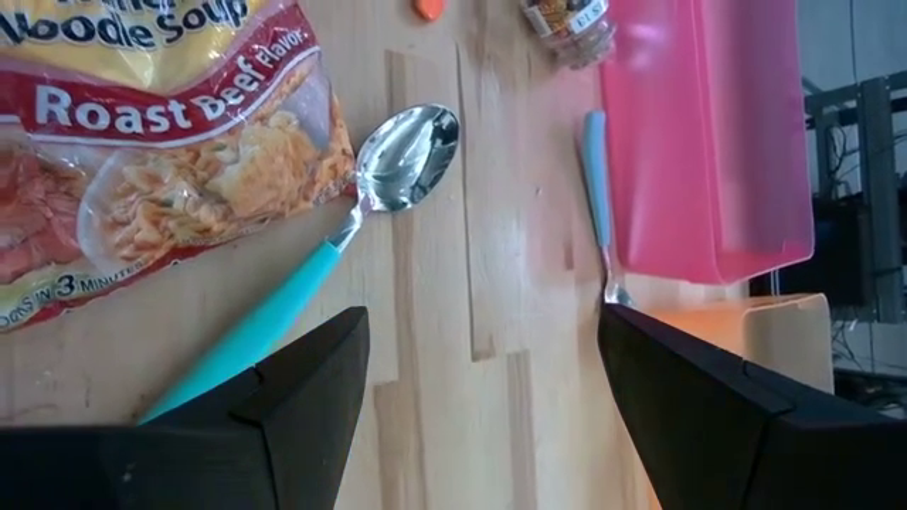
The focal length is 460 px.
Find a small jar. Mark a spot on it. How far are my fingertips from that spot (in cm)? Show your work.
Where the fingertips would meet: pixel (495, 331), depth ≈ 10.9 cm
Small jar: pixel (574, 29), depth ≈ 25.6 cm
Ahead = object depth − fingertip depth = 25.6 − 10.9 = 14.7 cm
Right of the fingertips ≈ 5.9 cm
Down from the fingertips ≈ -14.3 cm
Straight-line distance = √(ahead² + right² + down²) = √(14.7² + 5.9² + (-14.3)²) = 21.3 cm
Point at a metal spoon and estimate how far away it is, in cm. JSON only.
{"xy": [407, 150], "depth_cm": 20.3}
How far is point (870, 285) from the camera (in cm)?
212.7
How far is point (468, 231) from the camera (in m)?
0.244
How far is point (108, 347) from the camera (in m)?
0.150
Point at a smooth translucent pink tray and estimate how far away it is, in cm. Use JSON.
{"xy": [700, 75], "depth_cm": 26.3}
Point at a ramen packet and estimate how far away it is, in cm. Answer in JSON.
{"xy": [175, 139], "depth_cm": 12.9}
